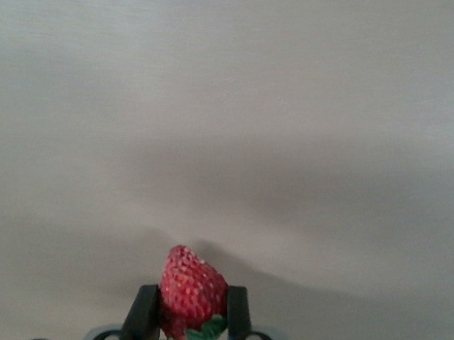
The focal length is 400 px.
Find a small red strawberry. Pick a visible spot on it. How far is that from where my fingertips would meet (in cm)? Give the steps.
Where the fingertips would meet: at (195, 310), depth ≈ 16.4 cm
Small red strawberry: at (192, 287), depth ≈ 15.5 cm
Forward = object depth - fingertip depth = 15.5 - 16.4 = -0.9 cm
Right of the fingertips ≈ 0.0 cm
Down from the fingertips ≈ -1.2 cm
Total distance = √(forward² + right² + down²) = √((-0.9)² + 0.0² + (-1.2)²) = 1.5 cm
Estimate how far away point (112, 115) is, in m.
0.174
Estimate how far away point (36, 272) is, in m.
0.188
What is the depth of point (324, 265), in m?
0.180
